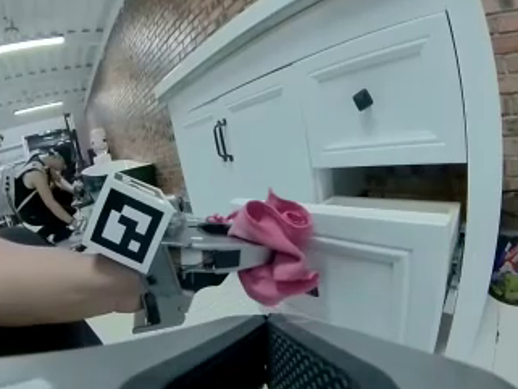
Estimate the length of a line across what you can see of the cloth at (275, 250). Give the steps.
Actual size ≈ 11.6 cm
Endpoints: (253, 201), (296, 294)
Apparent size = √((296 − 253)² + (294 − 201)²) = 102 px
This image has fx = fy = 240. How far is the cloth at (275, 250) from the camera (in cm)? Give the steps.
Distance = focal length × actual size ÷ apparent size = 240 × 11.6 ÷ 102 = 27.3 cm
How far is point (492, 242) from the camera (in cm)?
29.0
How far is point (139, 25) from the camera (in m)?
2.055
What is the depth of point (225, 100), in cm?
65.7
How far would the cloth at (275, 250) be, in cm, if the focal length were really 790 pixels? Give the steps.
Distance = focal length × actual size ÷ apparent size = 790 × 11.6 ÷ 102 = 89.8 cm
